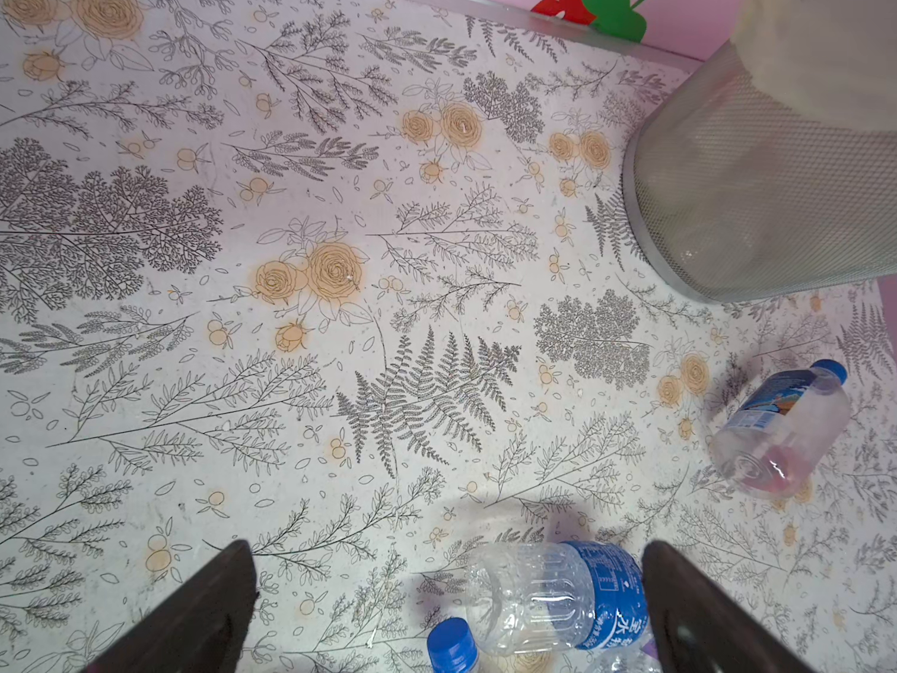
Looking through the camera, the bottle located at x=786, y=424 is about 14.1 inches away.
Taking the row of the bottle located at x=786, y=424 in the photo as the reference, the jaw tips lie below it.
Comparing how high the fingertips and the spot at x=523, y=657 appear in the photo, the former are higher.
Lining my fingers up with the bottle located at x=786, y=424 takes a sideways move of 11.7 inches to the right.
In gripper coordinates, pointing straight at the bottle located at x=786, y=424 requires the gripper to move down.
